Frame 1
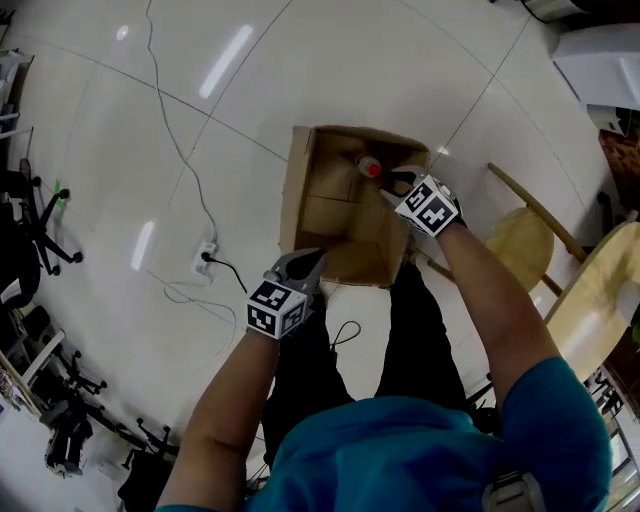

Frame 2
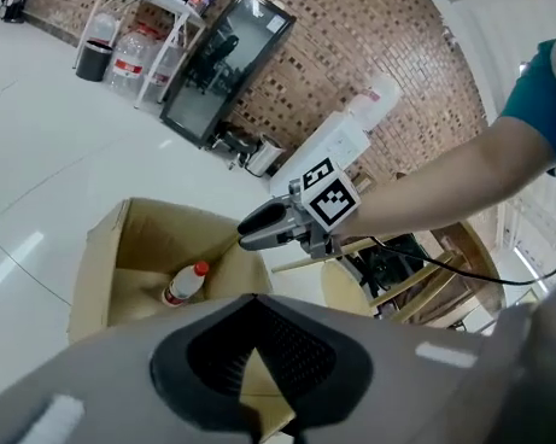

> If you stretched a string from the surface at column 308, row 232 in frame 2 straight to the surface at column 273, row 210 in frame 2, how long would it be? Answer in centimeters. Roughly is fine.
roughly 7 centimetres
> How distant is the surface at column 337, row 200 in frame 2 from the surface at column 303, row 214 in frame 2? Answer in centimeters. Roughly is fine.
roughly 5 centimetres
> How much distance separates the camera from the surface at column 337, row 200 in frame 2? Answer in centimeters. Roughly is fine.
roughly 24 centimetres
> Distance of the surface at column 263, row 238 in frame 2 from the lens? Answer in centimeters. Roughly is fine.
roughly 27 centimetres
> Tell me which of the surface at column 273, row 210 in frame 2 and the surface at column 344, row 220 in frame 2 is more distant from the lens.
the surface at column 273, row 210 in frame 2
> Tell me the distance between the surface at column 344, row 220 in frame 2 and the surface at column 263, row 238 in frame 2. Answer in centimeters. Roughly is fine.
roughly 12 centimetres
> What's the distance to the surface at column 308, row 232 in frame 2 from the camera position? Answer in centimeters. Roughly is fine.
roughly 27 centimetres
